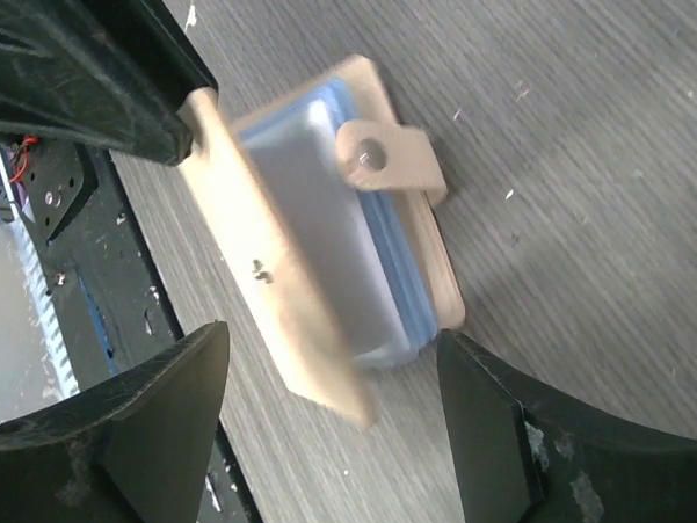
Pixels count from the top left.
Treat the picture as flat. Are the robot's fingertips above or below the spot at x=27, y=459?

above

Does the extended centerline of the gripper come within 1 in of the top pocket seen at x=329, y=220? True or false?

true

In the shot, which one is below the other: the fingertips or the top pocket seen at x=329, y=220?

the fingertips

